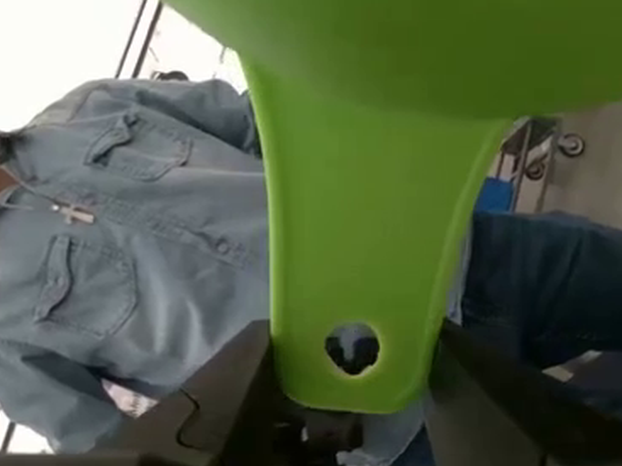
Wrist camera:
Assess if the denim shirt at (x=80, y=278) is at a larger distance from the camera than the green handle at (x=355, y=270). Reply YES or NO.
YES
Distance from camera: which is greater, the spot at (x=478, y=248) or the spot at (x=602, y=441)?
The spot at (x=478, y=248)
what's the gap in depth from the spot at (x=380, y=83) to the spot at (x=27, y=332)
Use cm. No need to be exact. Spell it out.
Fifty-one centimetres
How far does the camera sit from the spot at (x=531, y=82), in cm? No need to be exact. Spell it out.
Seven centimetres
Along the viewing direction, how far away is the spot at (x=339, y=53), in cm? No need to be exact. Spell it out.
Seven centimetres
Please tell me the depth of the spot at (x=351, y=22) as seen from the camera. Use cm. No need to be exact. Spell it out.
Seven centimetres
